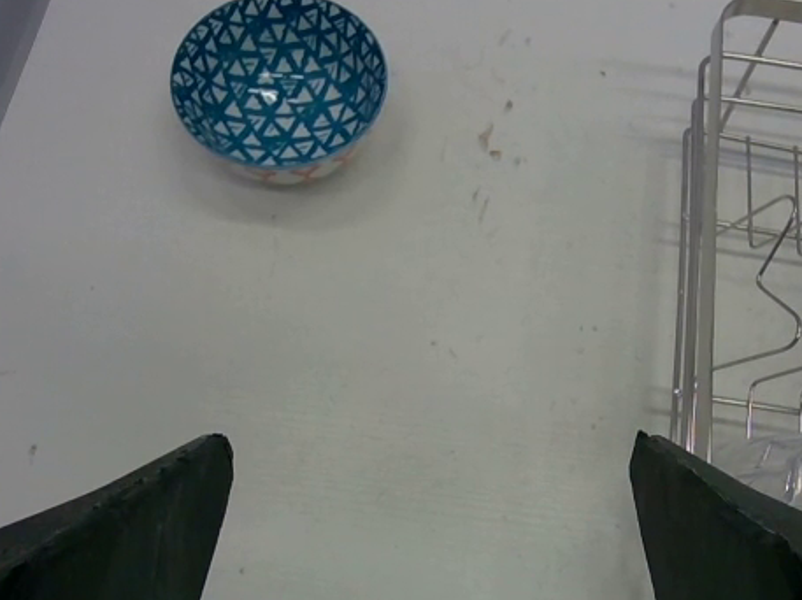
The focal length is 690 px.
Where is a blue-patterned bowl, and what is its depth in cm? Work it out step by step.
Position in the image: (278, 86)
Edge pixels: (227, 159), (331, 2)
Size in pixels = √((331 − 227)² + (159 − 2)²) = 188 px
Real size ≈ 10.7 cm
Distance = focal length × real size ÷ size in pixels = 690 × 10.7 ÷ 188 = 39.3 cm
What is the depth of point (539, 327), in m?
0.40
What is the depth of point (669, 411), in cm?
38.9
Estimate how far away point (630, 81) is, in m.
0.45
